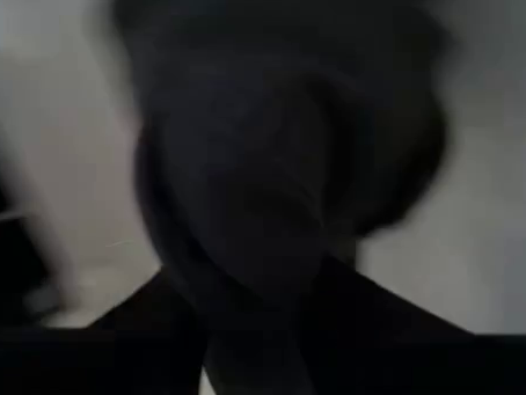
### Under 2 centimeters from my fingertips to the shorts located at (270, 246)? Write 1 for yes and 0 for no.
0

